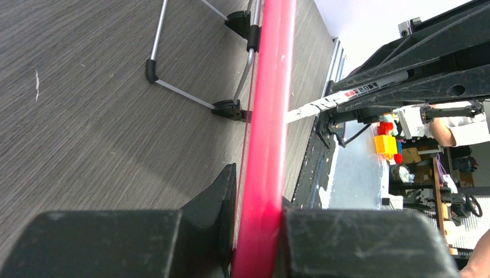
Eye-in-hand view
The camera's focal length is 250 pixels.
What's the z-distance of the red bar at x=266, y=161 from the camera?
Answer: Looks like 63 millimetres.
Lateral offset, tool tip to the red bar?
Answer: Close to 8 millimetres right.
